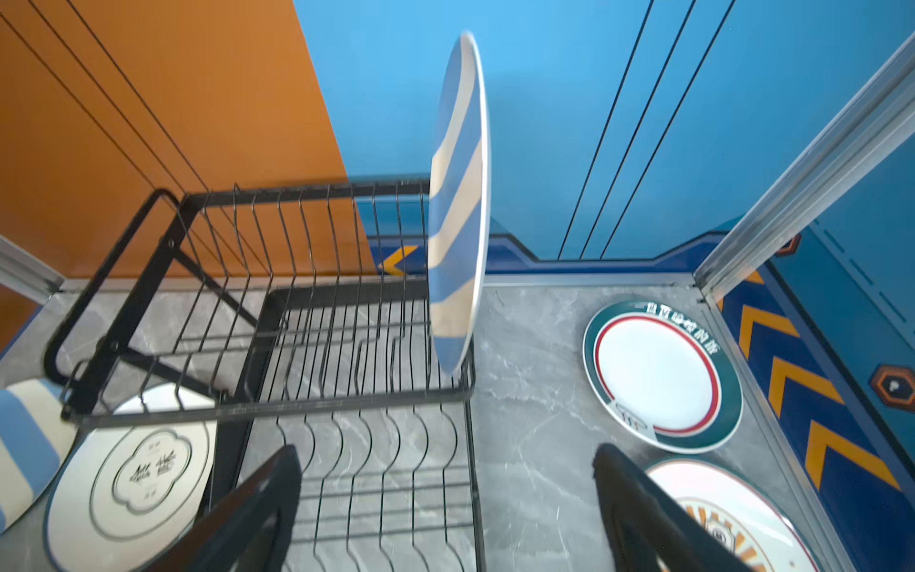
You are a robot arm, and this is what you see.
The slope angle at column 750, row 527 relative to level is 14°.
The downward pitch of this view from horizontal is 55°.
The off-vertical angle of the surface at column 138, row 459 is 88°.
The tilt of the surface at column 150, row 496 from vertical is 90°.
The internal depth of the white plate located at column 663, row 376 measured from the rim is 1.9 cm.
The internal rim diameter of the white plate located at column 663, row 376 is 18.4 cm.
